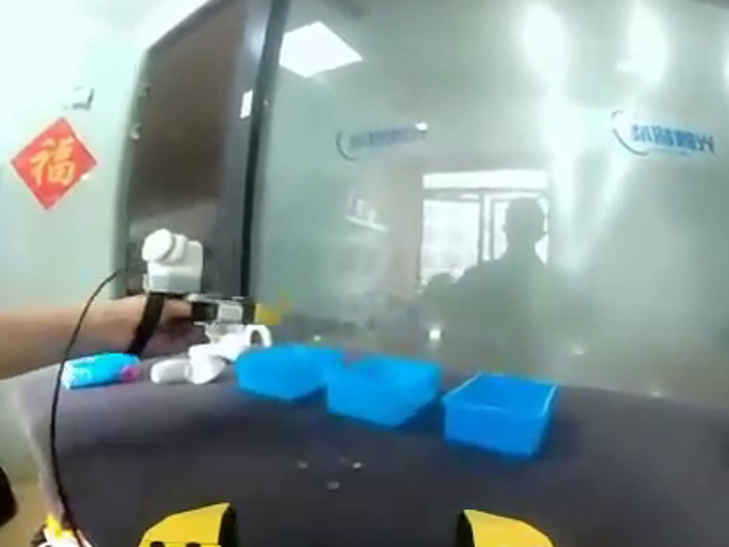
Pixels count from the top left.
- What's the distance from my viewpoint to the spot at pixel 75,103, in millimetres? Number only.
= 1265
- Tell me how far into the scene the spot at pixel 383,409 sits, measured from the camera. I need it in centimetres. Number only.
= 44.3
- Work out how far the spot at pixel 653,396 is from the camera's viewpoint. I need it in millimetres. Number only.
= 548
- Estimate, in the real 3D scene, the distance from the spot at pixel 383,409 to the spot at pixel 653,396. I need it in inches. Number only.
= 21.9
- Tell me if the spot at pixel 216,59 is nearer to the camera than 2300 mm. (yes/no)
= yes
